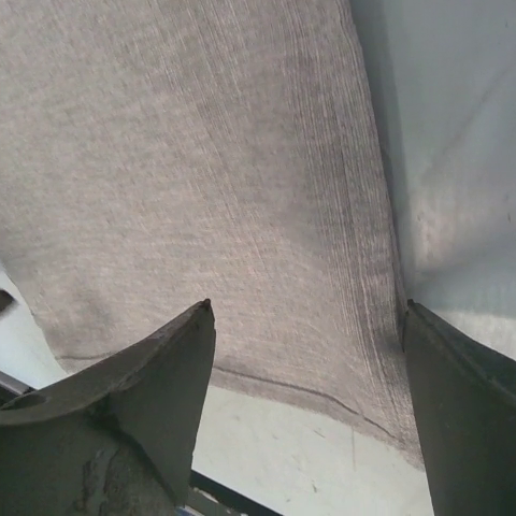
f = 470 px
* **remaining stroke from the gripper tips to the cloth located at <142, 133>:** 62 mm
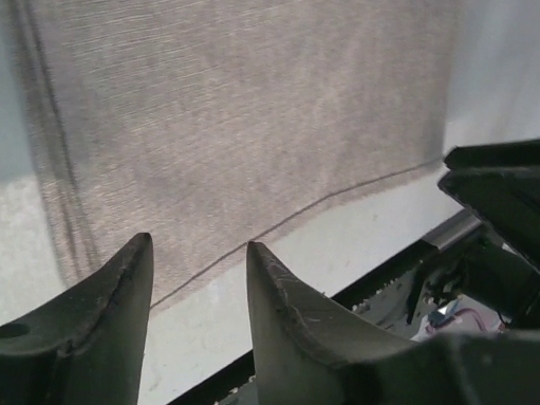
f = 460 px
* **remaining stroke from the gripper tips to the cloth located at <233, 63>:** 84 mm
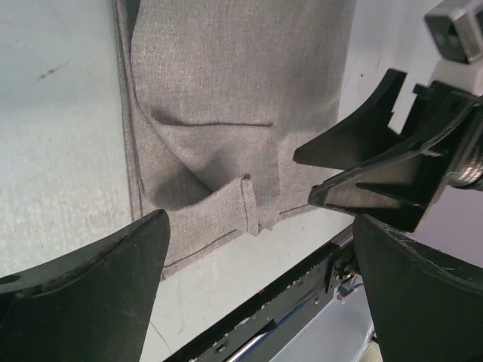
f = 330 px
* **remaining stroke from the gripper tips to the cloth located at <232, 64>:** 148 mm
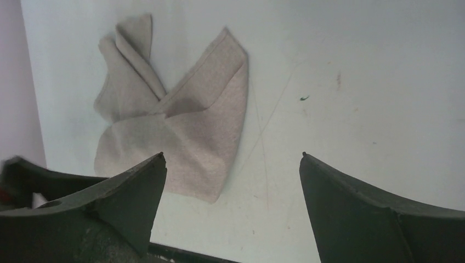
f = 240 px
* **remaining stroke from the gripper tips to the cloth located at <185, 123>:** 183 mm
